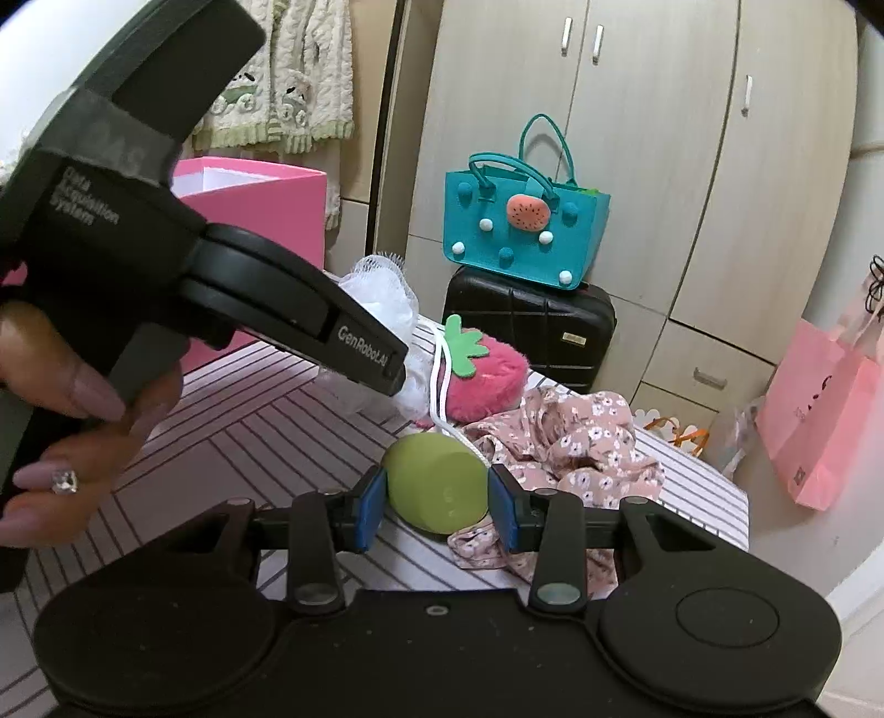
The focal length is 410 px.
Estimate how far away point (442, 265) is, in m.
1.044
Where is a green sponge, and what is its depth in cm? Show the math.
Location: (437, 482)
Endpoints: (427, 432), (448, 534)
Span in pixels = √((448 − 427)² + (534 − 432)²) = 104 px
Actual span ≈ 3.8 cm
Depth = focal length × actual span ÷ span in pixels = 410 × 3.8 ÷ 104 = 15.0 cm
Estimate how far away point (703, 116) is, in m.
0.604
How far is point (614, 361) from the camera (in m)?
0.986
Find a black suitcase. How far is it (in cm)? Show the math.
Location: (563, 332)
Endpoints: (449, 284), (607, 347)
Span in pixels = √((607 − 449)² + (347 − 284)²) = 170 px
Actual span ≈ 34.2 cm
Depth = focal length × actual span ÷ span in pixels = 410 × 34.2 ÷ 170 = 82.5 cm
